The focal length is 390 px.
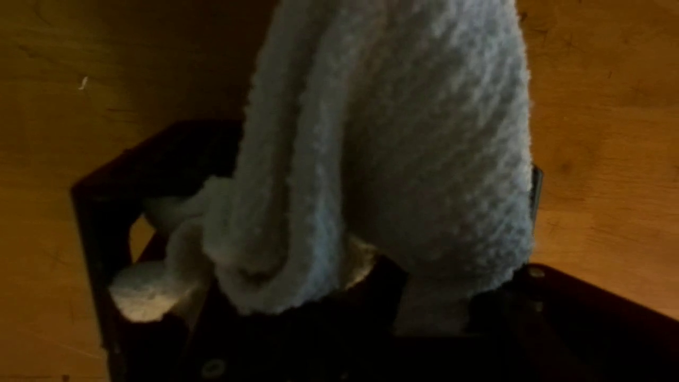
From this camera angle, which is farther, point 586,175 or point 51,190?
point 586,175

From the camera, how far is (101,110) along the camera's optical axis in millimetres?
219

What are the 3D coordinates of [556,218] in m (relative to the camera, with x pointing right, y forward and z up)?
(0.155, 0.281, -0.018)

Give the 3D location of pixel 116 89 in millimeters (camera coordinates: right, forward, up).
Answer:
(-125, 217, 58)

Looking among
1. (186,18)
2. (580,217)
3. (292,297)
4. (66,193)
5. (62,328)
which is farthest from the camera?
(580,217)

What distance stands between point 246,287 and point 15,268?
0.752 feet

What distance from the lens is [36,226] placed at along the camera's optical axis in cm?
23.6

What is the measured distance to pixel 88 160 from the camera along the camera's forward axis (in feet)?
0.745

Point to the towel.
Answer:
[440,158]

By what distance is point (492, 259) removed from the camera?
0.099 meters

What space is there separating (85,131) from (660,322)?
26.6 cm

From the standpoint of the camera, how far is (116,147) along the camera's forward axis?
227 millimetres

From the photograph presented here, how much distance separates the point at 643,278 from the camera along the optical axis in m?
0.309

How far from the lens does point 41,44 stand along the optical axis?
0.675 feet

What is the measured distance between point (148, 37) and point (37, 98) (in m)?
0.070

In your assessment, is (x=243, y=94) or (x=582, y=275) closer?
(x=243, y=94)

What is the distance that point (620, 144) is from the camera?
0.267 meters
